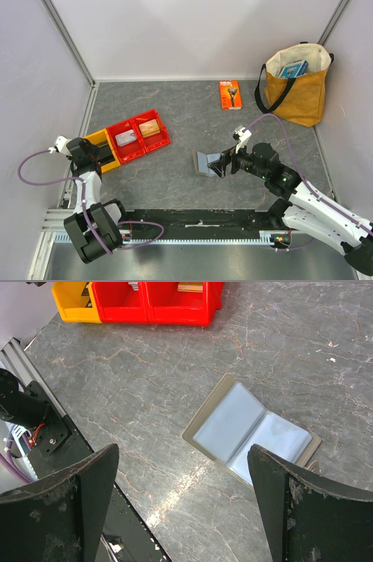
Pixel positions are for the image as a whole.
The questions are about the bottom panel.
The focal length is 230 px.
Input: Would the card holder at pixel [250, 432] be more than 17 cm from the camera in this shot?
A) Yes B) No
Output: A)
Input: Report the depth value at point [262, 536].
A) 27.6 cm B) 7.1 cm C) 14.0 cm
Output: A)
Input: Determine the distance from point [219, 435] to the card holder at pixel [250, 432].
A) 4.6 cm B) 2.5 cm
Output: A)
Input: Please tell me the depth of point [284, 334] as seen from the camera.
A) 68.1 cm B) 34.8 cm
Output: B)
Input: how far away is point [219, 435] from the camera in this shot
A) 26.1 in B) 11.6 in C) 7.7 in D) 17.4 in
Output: B)
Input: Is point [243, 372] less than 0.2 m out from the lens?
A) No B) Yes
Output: A)
